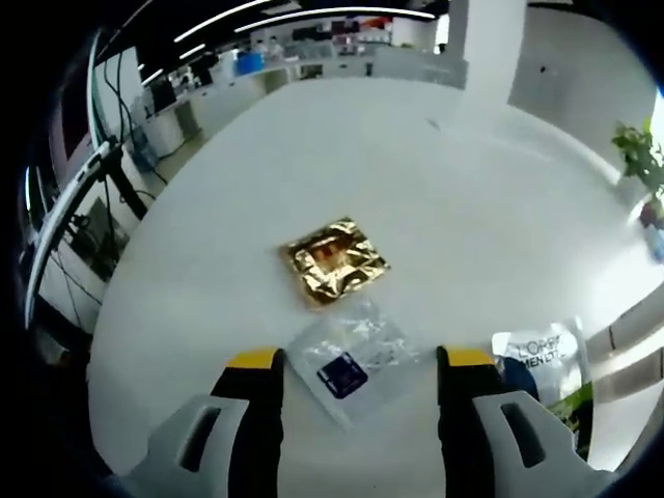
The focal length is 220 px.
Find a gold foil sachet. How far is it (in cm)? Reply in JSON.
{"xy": [335, 259], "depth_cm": 15.8}
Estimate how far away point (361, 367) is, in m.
0.115
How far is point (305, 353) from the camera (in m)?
0.120
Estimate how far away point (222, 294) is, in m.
0.144
